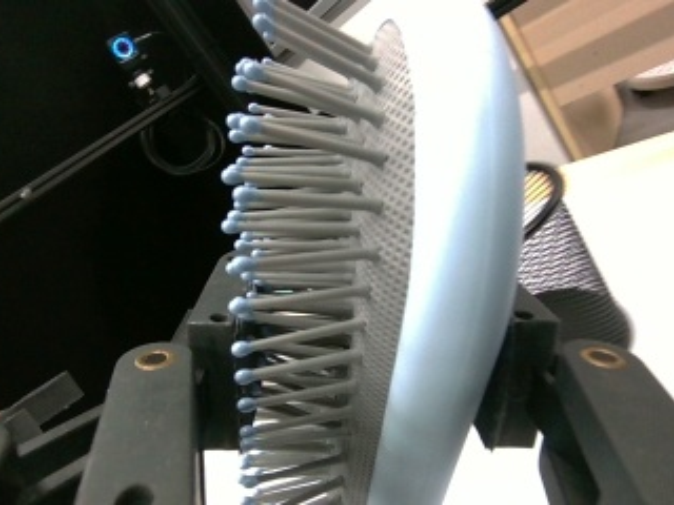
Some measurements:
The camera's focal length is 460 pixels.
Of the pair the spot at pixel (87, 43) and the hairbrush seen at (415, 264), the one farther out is the spot at pixel (87, 43).
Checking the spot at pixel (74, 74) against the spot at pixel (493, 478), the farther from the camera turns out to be the spot at pixel (74, 74).
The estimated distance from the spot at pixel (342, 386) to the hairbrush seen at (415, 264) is 1 inch.
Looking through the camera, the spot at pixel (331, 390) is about 3 inches away.
